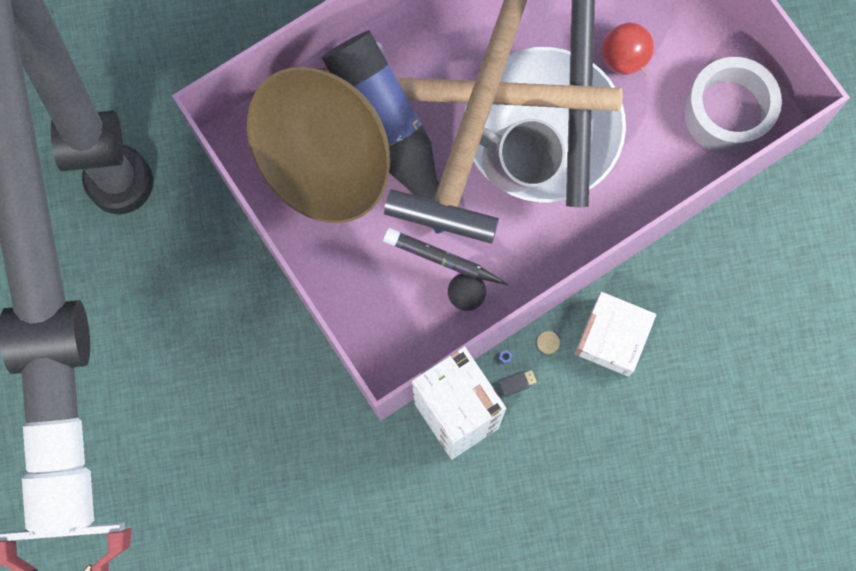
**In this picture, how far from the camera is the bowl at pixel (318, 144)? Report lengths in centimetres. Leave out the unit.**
160

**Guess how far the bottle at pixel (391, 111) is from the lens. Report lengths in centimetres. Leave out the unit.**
155

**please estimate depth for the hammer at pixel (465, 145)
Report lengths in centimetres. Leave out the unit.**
146

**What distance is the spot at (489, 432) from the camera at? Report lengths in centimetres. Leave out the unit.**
156

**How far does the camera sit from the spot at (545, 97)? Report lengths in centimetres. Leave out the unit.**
154

